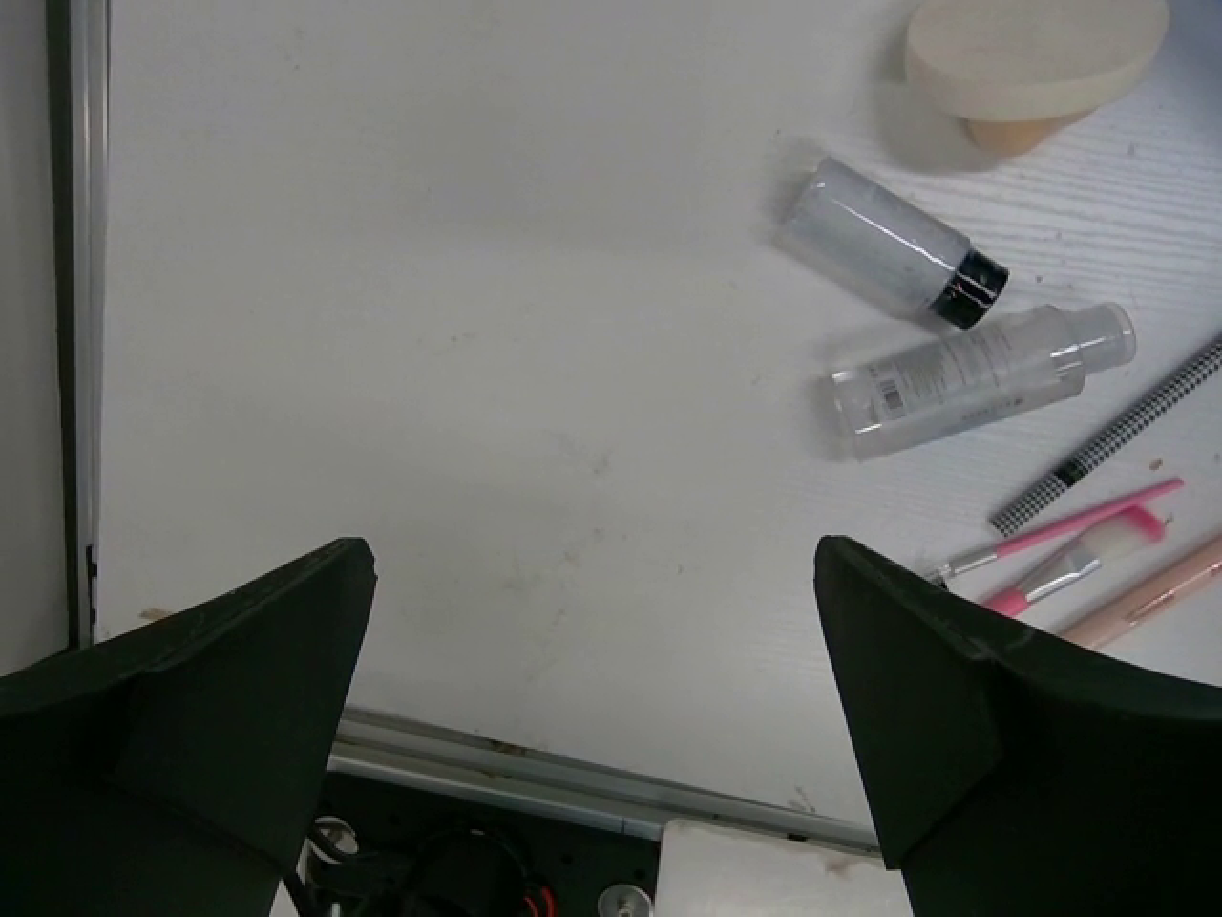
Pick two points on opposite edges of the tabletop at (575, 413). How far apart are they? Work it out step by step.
Real span ≈ 51.4 cm
Edge pixels: (105, 413), (1114, 413)
Span in pixels = 1114 - 105 = 1009 px
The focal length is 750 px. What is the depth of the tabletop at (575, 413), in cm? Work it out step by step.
Distance from the camera = focal length × real span / span in pixels = 750 × 51.4 / 1009 = 38.2 cm
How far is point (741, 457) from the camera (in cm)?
36.0
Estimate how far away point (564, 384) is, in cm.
36.8
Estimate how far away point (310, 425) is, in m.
0.394
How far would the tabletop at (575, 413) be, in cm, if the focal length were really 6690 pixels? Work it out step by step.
Distance from the camera = focal length × real span / span in pixels = 6690 × 51.4 / 1009 = 340.8 cm
